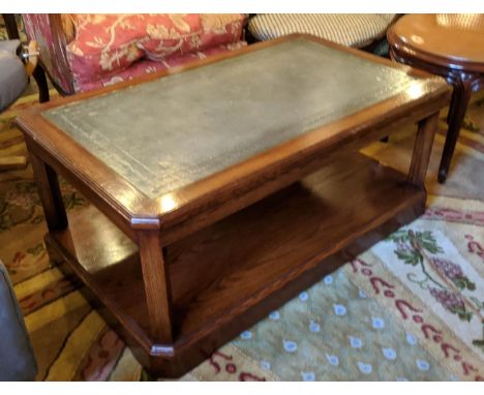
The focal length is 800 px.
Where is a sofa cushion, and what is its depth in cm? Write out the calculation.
Pixel: (143, 40)
Endpoints: (66, 51), (242, 24)
Apparent size = sqrt((242 - 66)**2 + (51 - 24)**2) = 178 px
Real size ~ 58.6 cm
Depth = focal length * real size / apparent size = 800 * 58.6 / 178 = 263.4 cm
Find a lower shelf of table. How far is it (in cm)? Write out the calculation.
Pixel: (242, 253)
Endpoints: (96, 297), (422, 198)
Apparent size = sqrt((422 - 96)**2 + (297 - 198)**2) = 341 px
Real size ~ 93.9 cm
Depth = focal length * real size / apparent size = 800 * 93.9 / 341 = 220.3 cm
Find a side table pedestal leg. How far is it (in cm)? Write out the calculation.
Pixel: (454, 124)
Endpoints: (441, 183), (463, 81)
Apparent size = sqrt((463 - 441)**2 + (183 - 81)**2) = 104 px
Real size ~ 33.0 cm
Depth = focal length * real size / apparent size = 800 * 33.0 / 104 = 253.8 cm
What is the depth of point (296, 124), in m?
2.030
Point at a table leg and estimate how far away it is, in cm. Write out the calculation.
Pixel: (156, 285)
Endpoints: (148, 231), (163, 341)
Apparent size = sqrt((163 - 148)**2 + (341 - 231)**2) = 111 px
Real size ~ 25.9 cm
Depth = focal length * real size / apparent size = 800 * 25.9 / 111 = 186.7 cm
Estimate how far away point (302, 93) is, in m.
2.176
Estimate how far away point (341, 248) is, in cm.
222.4
